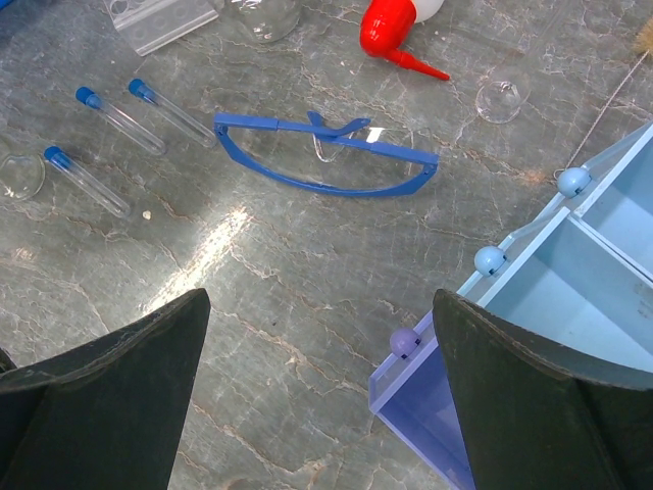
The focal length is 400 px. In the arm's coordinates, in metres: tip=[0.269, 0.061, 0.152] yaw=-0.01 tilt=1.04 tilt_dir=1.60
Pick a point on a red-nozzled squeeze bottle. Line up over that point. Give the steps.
Red-nozzled squeeze bottle: pixel (389, 19)
Where the gripper would land: (333, 309)
Error right in the picture ≈ 0.041 m
Error up in the picture ≈ 0.193 m
Picture right, in the arm's axes = (cos(yaw), sin(yaw)) = (cos(-0.01), sin(-0.01)) = (1.000, -0.010)
Picture up, in the arm's axes = (-sin(yaw), cos(yaw)) = (0.010, 1.000)
Move = error right × picture right + error up × picture up = 0.041 × (1.000, -0.010) + 0.193 × (0.010, 1.000) = (0.043, 0.193) m
Target = tip + move = (0.269, 0.061) + (0.043, 0.193) = (0.312, 0.254) m
Length of the move = √(0.043² + 0.193²) = 0.198 m
Already lined up (within 0.02 m)? 0.198 ≥ 0.02, so no
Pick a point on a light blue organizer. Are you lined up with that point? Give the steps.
Light blue organizer: pixel (569, 280)
Where the gripper would land: (333, 309)
Error right in the picture ≈ 0.161 m
Error up in the picture ≈ 0.018 m
Picture right, in the arm's axes = (cos(yaw), sin(yaw)) = (cos(-0.01), sin(-0.01)) = (1.000, -0.010)
Picture up, in the arm's axes = (-sin(yaw), cos(yaw)) = (0.010, 1.000)
Move = error right × picture right + error up × picture up = 0.161 × (1.000, -0.010) + 0.018 × (0.010, 1.000) = (0.161, 0.016) m
Target = tip + move = (0.269, 0.061) + (0.161, 0.016) = (0.430, 0.077) m
Length of the move = √(0.161² + 0.016²) = 0.162 m
Lined up (within 0.02 m)? 0.162 ≥ 0.02, so no
